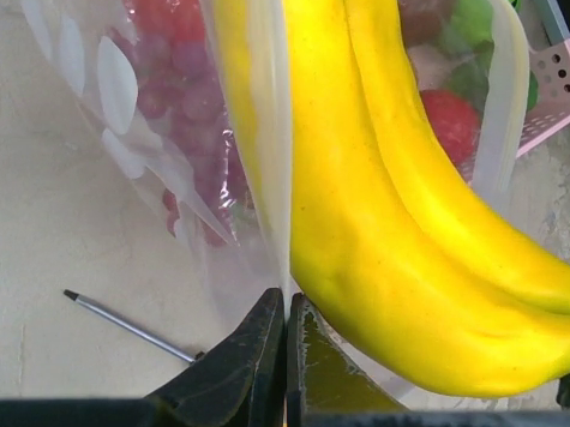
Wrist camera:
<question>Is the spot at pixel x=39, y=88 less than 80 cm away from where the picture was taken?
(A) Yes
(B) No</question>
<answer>(A) Yes</answer>
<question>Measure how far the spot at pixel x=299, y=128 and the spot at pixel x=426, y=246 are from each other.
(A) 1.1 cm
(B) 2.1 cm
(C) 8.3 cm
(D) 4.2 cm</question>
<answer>(D) 4.2 cm</answer>
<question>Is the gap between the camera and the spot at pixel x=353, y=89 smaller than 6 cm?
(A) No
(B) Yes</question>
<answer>(A) No</answer>
